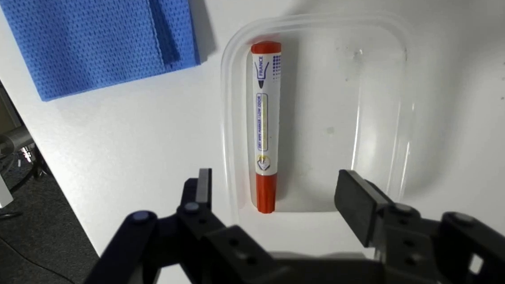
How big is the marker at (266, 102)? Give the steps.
Actual size ≈ 13.5 cm
Edge pixels: (266, 41), (266, 213)
Apparent size = 213 - 41 = 172 px
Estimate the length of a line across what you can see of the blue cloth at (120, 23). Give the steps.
Actual size ≈ 12.8 cm
Edge pixels: (18, 44), (189, 10)
Apparent size = √((189 - 18)² + (44 - 10)²) = 174 px
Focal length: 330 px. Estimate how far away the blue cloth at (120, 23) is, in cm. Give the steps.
Distance from the camera = focal length × actual size / apparent size = 330 × 12.8 / 174 = 24.3 cm
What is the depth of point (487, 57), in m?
0.230
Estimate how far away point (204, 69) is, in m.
0.250
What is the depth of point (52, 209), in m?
1.326
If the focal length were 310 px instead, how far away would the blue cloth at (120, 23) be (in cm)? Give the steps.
Distance from the camera = focal length × actual size / apparent size = 310 × 12.8 / 174 = 22.8 cm
